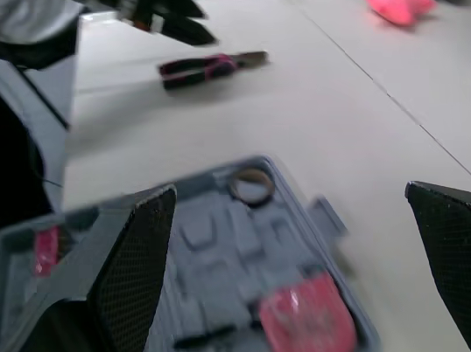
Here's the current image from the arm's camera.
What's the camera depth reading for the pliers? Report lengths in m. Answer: From where the picture was taken, the pliers is about 0.465 m away.
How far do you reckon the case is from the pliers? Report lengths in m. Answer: The Euclidean distance from the case to the pliers measures 0.327 m.
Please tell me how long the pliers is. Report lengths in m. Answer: Judging from the image, the pliers is about 0.153 m long.
